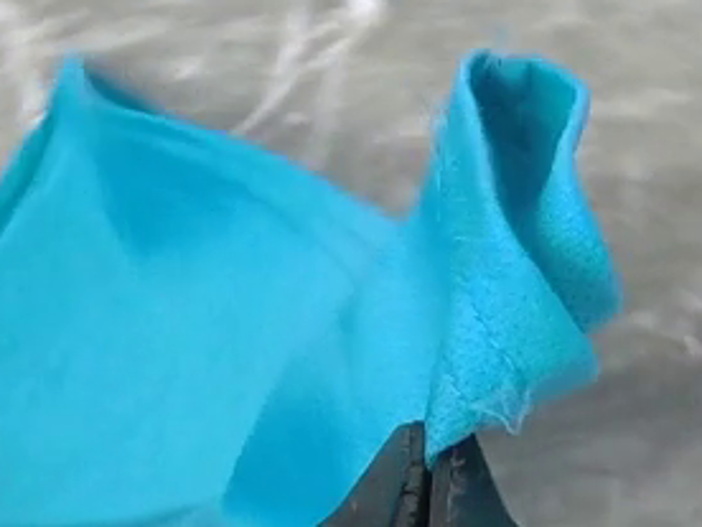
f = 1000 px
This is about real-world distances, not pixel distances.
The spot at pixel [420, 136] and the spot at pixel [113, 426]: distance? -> 16 centimetres
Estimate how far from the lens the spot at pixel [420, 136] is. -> 39 centimetres
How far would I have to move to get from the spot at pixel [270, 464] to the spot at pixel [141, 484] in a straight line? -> 5 centimetres
